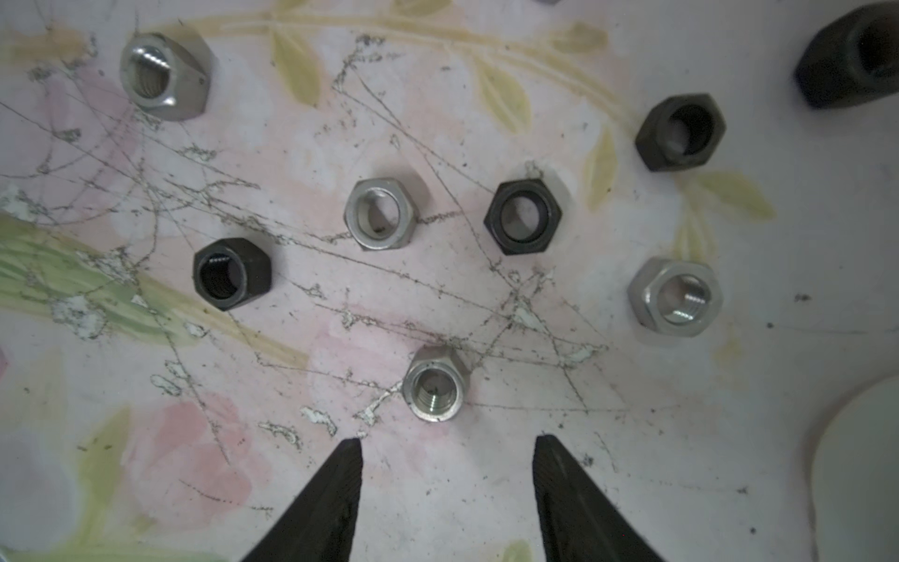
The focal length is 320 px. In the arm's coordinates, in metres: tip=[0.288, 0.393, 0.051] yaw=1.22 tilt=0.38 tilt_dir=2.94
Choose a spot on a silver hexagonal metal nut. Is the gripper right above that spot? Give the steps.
Silver hexagonal metal nut: at (435, 383)
Going straight down, the gripper lands at: (450, 416)
Offset right in the image ≈ -0.006 m
Offset up in the image ≈ 0.008 m
Image right, in the arm's axes = (cos(yaw), sin(yaw)) = (cos(1.22), sin(1.22)) = (0.344, 0.939)
Image up, in the arm's axes = (-sin(yaw), cos(yaw)) = (-0.939, 0.344)
Move = offset right × image right + offset up × image up = -0.006 × (0.344, 0.939) + 0.008 × (-0.939, 0.344) = (-0.010, -0.003) m
Target = tip + move = (0.288, 0.393) + (-0.010, -0.003) = (0.278, 0.390) m
Length of the move = √((-0.010)² + (-0.003)²) = 0.010 m
Lined up (within 0.02 m)? 0.010 < 0.02, so yes
